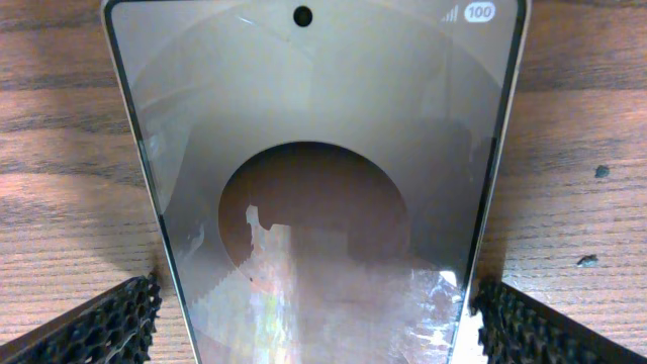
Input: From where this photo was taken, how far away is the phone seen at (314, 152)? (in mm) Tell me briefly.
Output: 75 mm from the camera.
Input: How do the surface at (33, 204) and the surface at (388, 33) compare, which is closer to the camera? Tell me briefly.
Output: The surface at (388, 33) is nearer.
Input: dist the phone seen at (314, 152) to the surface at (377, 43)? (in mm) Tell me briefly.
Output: Approximately 26 mm.
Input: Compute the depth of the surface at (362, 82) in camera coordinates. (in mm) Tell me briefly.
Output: The surface at (362, 82) sits about 68 mm away.
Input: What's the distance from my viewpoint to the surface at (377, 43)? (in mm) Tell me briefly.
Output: The camera is 65 mm from the surface at (377, 43).
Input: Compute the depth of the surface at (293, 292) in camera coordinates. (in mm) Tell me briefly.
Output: Its depth is about 93 mm.
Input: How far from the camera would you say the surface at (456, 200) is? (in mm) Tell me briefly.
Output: About 80 mm from the camera.
